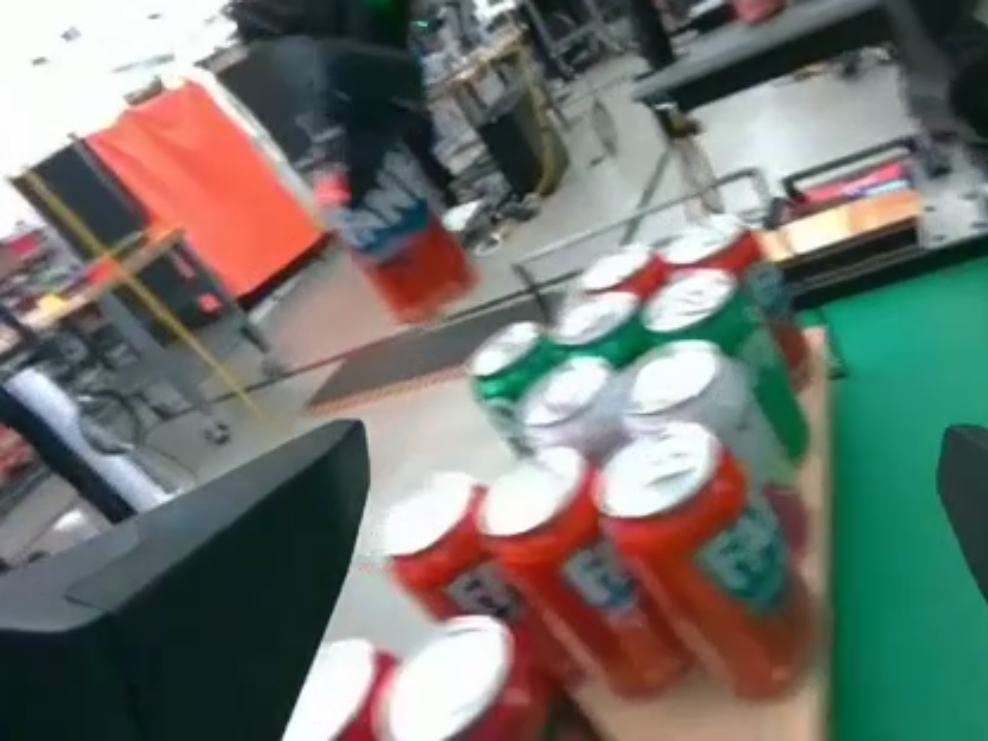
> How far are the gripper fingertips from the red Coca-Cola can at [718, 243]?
0.382 metres.
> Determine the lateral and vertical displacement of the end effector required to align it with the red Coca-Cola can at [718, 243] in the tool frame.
Right by 0.071 metres, then down by 0.063 metres.
